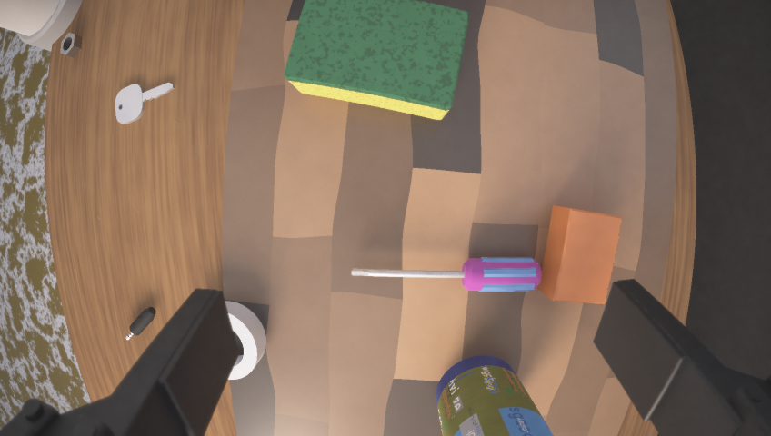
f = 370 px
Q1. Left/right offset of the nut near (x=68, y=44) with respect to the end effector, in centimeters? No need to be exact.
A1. Estimate: 28 cm left.

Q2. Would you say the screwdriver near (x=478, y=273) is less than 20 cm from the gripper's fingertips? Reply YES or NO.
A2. YES

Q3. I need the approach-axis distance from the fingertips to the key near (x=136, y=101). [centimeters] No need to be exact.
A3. Roughly 16 cm ahead of the tips.

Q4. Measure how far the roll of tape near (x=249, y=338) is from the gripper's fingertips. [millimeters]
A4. About 164 mm from the roll of tape near (x=249, y=338).

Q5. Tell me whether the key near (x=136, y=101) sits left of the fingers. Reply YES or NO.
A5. YES

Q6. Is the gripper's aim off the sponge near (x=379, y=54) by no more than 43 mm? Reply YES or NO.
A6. NO

